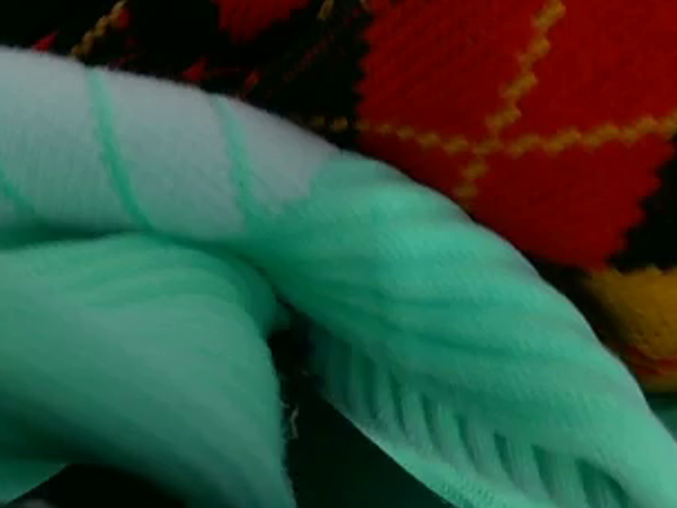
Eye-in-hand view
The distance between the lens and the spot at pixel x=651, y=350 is 0.096 m.
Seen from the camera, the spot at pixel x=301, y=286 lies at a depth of 0.092 m.
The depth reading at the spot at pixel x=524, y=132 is 0.087 m.
